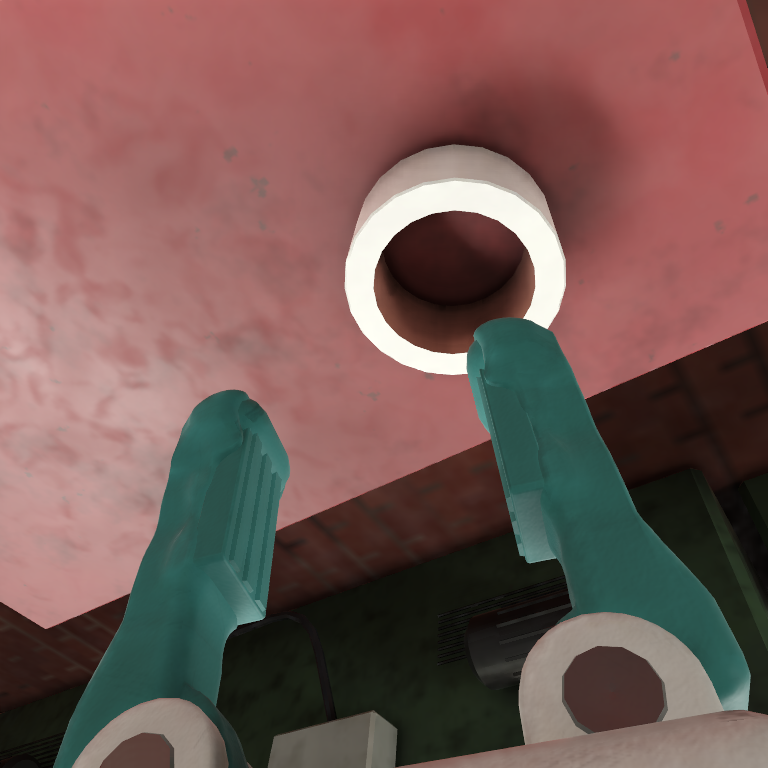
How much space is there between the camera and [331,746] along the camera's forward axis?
1.38 meters

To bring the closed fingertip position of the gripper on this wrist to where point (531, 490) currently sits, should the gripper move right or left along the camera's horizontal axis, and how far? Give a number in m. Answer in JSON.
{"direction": "right", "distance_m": 0.022}

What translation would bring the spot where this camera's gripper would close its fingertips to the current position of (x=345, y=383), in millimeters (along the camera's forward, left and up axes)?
(276, 22, 5)

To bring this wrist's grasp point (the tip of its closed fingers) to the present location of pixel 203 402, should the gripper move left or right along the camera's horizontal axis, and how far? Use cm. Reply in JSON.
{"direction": "left", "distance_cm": 3.1}

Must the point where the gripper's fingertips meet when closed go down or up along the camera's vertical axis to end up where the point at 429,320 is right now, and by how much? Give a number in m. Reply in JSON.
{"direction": "up", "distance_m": 0.039}

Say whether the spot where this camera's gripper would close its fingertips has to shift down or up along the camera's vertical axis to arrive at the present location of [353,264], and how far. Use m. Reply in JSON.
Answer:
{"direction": "up", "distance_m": 0.060}

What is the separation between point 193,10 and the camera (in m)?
0.28

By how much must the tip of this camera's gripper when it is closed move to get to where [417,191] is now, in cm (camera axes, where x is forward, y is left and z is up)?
(14.8, -1.7, 8.7)

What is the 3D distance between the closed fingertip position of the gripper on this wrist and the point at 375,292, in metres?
0.19

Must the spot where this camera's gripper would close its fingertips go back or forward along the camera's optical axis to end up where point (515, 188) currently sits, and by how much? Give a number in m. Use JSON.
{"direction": "forward", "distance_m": 0.149}

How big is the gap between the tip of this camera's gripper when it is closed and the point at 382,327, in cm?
19.4

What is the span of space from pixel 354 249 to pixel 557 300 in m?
0.10

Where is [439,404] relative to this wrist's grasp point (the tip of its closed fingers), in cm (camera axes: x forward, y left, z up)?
(28.0, -3.8, -0.9)

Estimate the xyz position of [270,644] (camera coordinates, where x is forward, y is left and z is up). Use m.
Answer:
(1.891, 0.340, -0.781)

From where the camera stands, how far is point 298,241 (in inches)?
13.46

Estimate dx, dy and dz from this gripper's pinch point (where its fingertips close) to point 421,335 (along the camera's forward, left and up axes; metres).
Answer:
(0.206, -0.022, 0.030)

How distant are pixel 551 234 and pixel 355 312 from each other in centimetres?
9.8

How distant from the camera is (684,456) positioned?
1.47 meters

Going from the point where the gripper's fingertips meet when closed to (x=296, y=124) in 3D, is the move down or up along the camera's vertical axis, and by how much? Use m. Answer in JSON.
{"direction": "up", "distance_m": 0.130}

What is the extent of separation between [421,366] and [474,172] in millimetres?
100
